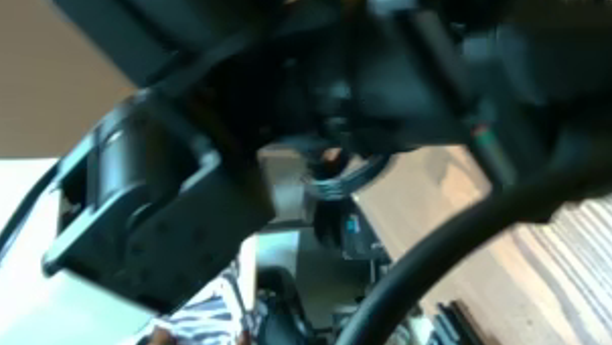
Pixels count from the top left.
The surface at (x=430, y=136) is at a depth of 20 cm.
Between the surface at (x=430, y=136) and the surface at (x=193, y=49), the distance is 8 cm.
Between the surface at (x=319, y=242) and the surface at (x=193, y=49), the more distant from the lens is the surface at (x=319, y=242).
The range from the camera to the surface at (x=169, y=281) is 25 cm.
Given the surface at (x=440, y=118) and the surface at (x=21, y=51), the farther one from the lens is the surface at (x=21, y=51).
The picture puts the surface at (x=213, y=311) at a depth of 266 cm.
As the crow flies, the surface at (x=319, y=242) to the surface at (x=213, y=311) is 50 cm.
